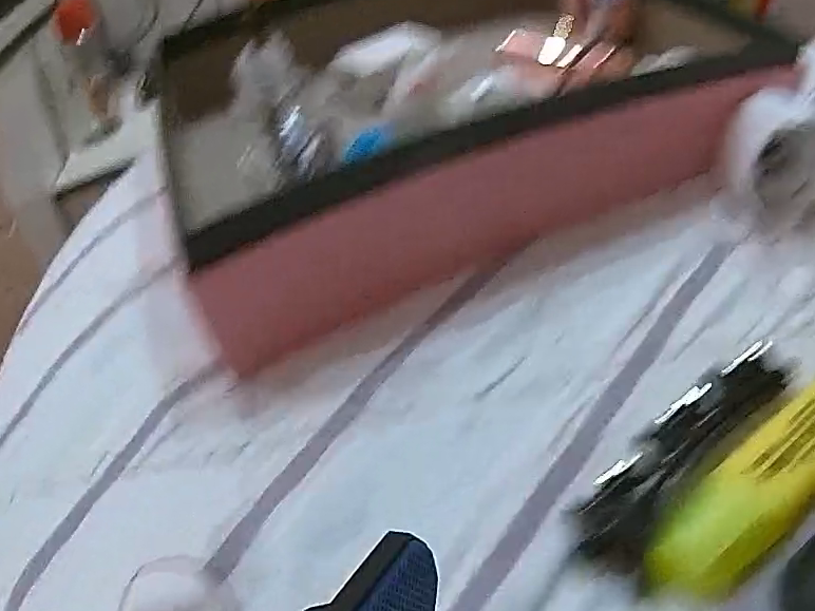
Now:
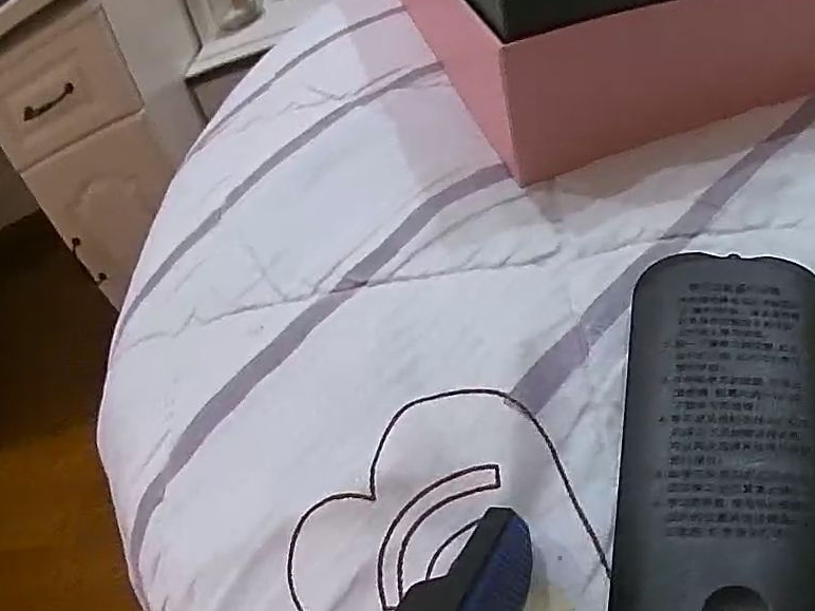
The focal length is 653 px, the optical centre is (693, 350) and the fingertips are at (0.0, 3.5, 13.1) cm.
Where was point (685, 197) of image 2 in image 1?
[343, 391]
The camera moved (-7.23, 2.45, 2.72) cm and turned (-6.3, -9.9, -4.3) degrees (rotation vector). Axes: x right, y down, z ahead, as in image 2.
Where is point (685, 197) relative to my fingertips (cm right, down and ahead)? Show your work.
Same point in image 1: (343, 391)
Lens distortion: too large to triangulate
Depth by eye ≈ 17.0 cm
Right of the camera = (x - centre x) × depth / focal length = (685 - 693) × 17.0 / 653 = -0.2 cm
Down from the camera = (y - centre y) × depth / focal length = (197 - 350) × 17.0 / 653 = -4.0 cm
Offset = (right, down, depth) - fingertips = (-0.2, -4.0, 17.0) - (0.0, 3.5, 13.1) = (-0.2, -7.5, 3.9) cm
Would the fingertips close on that exact spot? no
